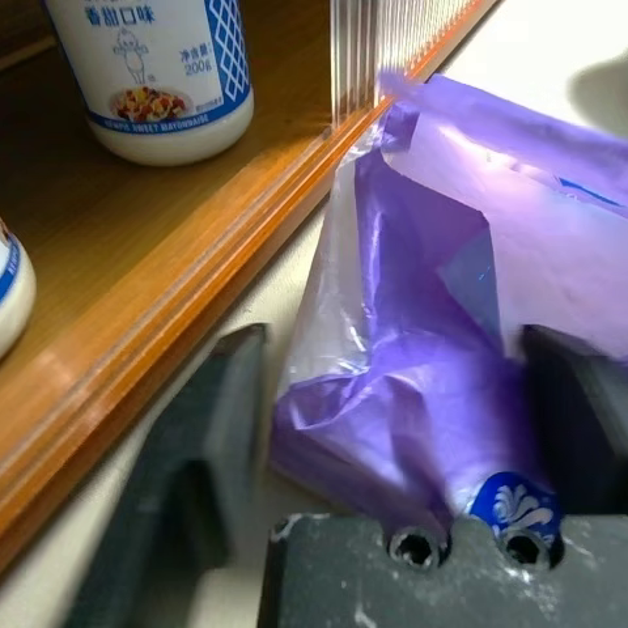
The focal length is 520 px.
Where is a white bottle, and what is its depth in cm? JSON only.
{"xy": [158, 66], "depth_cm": 15.2}
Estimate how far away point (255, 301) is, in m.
0.155
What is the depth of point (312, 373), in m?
0.099
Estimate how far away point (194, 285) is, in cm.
13.7
